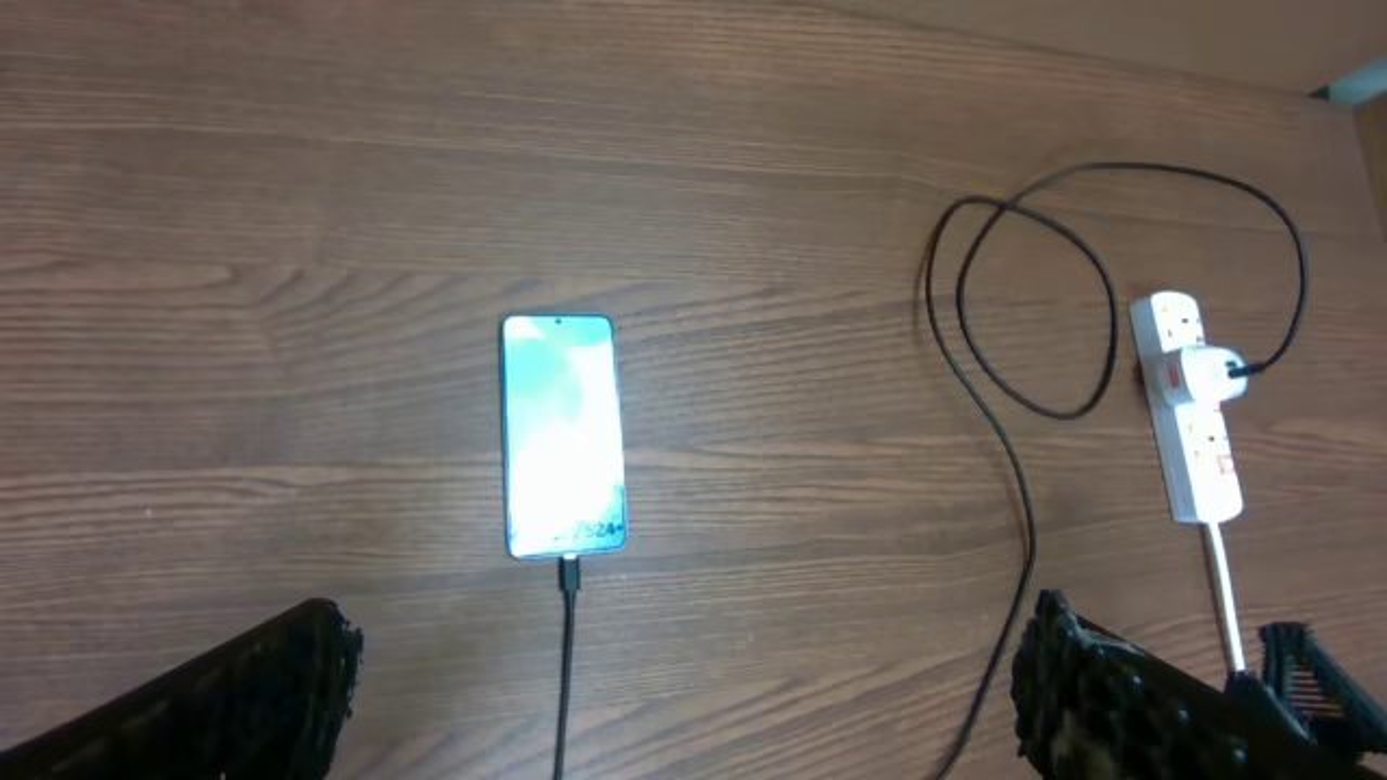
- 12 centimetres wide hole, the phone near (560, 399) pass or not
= Yes
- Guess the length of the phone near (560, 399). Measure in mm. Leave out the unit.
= 156
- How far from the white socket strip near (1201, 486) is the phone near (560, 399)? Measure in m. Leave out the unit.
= 0.553
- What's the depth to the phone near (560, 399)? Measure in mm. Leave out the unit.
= 464
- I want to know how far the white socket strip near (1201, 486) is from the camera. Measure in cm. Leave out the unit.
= 60.7
